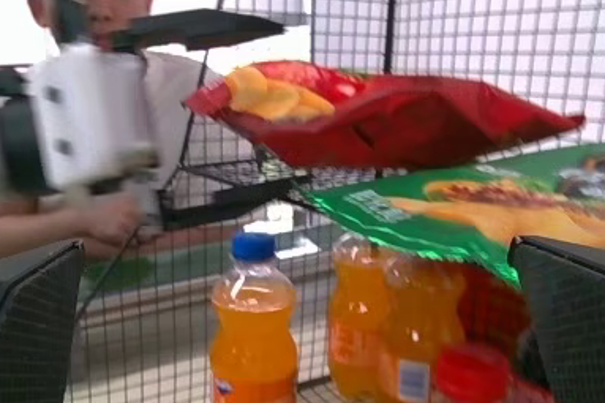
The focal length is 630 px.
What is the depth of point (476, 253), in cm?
19.1
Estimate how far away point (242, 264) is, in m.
0.41
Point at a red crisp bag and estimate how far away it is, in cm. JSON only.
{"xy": [319, 116], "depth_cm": 32.0}
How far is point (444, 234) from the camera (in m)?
0.21
